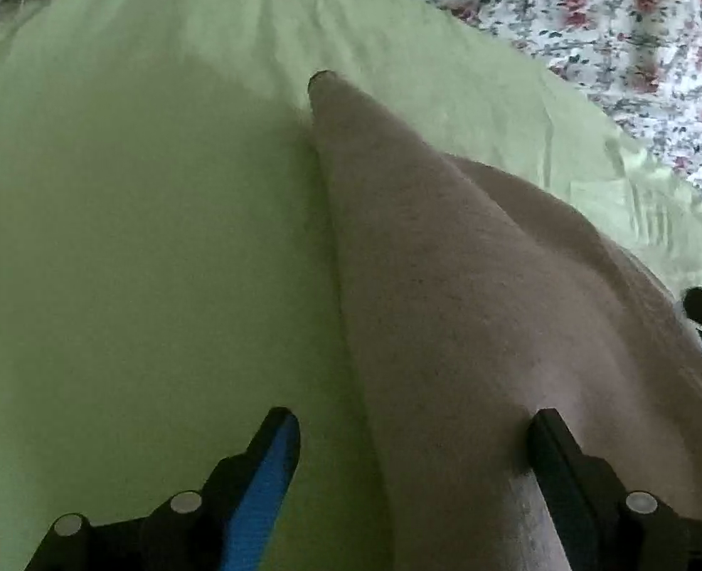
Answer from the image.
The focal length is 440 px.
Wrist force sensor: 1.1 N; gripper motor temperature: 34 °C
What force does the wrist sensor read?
1.1 N
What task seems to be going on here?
Handling or folding cloth
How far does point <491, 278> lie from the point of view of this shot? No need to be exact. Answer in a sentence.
It's 152 mm away.
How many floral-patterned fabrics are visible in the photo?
One
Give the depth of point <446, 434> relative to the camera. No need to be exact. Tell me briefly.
Approximately 123 mm.
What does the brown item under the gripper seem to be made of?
It seems to be made of a soft, fuzzy fabric like fleece.
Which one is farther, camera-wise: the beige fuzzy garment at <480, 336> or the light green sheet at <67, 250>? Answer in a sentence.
The light green sheet is farther.
